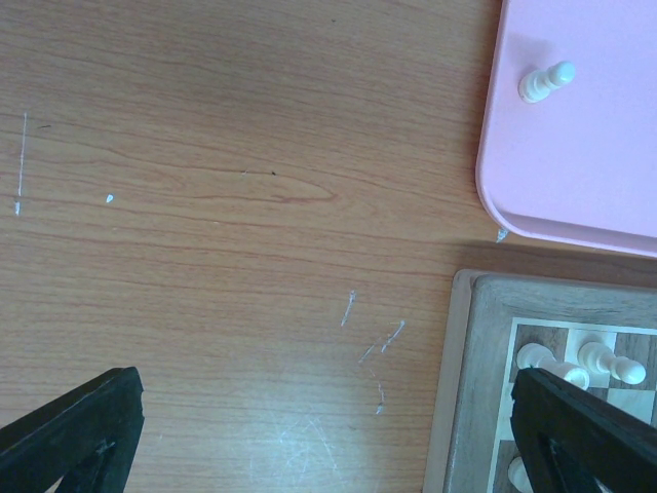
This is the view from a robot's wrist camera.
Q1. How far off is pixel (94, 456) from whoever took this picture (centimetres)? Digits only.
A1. 8.0

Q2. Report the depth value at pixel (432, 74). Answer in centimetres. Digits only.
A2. 21.1

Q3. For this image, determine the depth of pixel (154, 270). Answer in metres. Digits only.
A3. 0.195

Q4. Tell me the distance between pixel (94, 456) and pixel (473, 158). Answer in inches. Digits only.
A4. 8.2

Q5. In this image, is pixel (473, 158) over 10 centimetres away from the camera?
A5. Yes

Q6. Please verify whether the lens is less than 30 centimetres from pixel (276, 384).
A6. Yes

